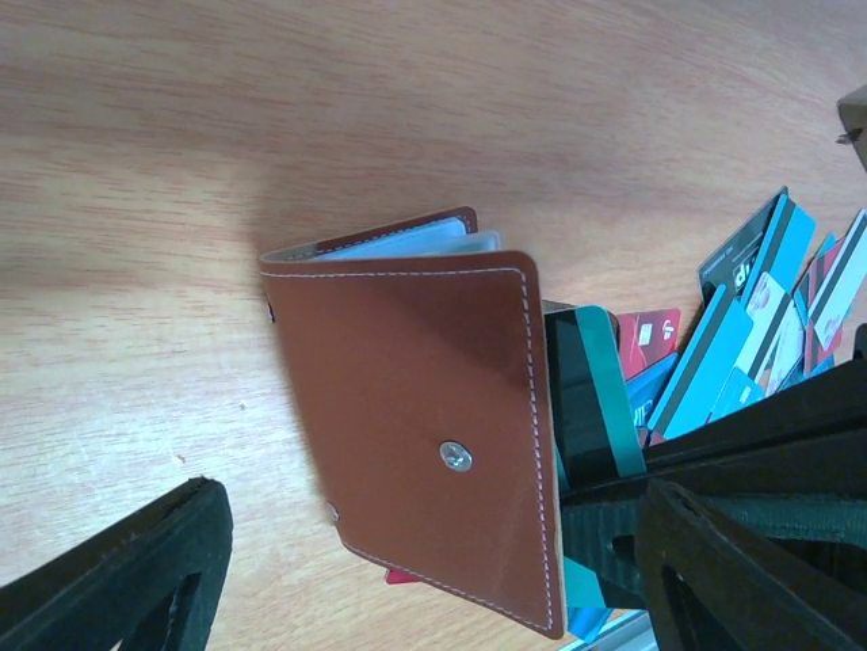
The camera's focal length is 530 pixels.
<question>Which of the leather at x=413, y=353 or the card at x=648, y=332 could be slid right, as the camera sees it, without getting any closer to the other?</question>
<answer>the card</answer>
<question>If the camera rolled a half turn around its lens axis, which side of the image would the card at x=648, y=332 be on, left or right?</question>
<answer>left</answer>
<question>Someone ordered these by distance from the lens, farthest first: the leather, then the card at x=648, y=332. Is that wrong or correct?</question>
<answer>wrong</answer>
